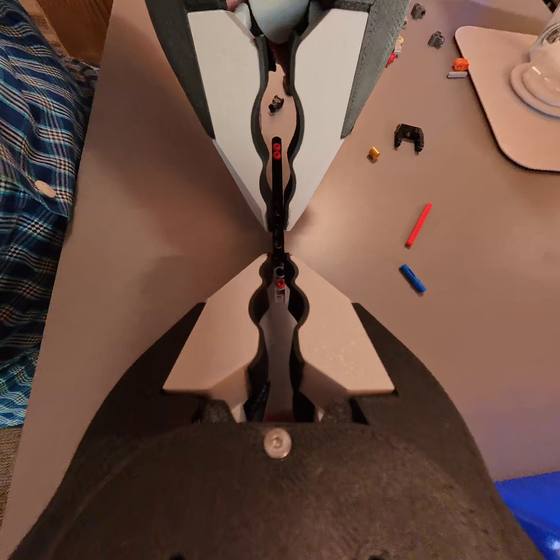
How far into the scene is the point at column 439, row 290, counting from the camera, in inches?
about 6.9 inches
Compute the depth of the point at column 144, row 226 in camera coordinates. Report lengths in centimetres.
about 16.6 centimetres
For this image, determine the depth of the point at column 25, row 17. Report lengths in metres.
about 0.178 metres
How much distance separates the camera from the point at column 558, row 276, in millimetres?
about 190 millimetres
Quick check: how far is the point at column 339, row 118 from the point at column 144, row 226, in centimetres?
about 14.1 centimetres
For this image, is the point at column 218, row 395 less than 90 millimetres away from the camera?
yes
